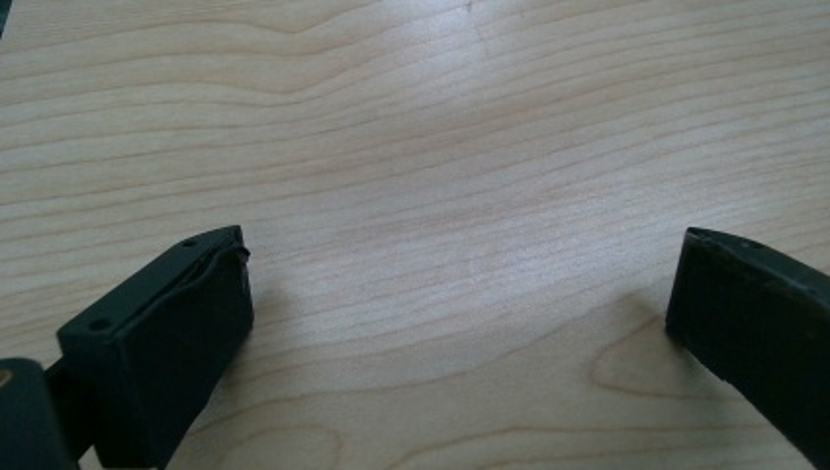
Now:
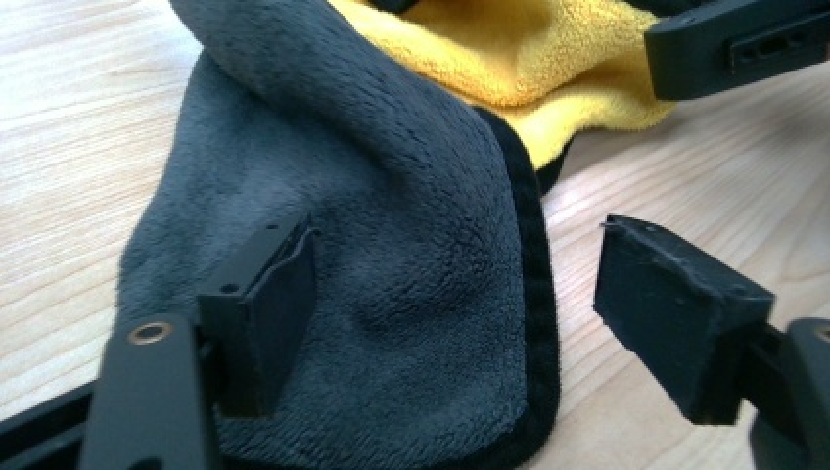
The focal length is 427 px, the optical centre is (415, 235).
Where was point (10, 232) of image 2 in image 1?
out of view
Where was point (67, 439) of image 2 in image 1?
on the gripper
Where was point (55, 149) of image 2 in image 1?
out of view
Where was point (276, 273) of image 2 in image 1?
on the gripper
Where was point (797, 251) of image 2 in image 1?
out of view
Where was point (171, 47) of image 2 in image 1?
out of view
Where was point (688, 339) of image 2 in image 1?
on the gripper
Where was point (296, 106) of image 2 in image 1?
out of view
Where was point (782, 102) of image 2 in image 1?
out of view
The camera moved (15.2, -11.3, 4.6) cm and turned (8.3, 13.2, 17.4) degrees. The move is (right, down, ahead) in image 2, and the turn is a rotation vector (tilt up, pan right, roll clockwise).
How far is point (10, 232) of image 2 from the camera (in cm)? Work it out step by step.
Match in image 1: out of view, so can't triangulate
Estimated depth ≈ 14.4 cm
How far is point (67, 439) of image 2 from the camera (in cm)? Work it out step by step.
Match in image 1: it moves with the camera, so can't triangulate
Estimated depth ≈ 5.6 cm
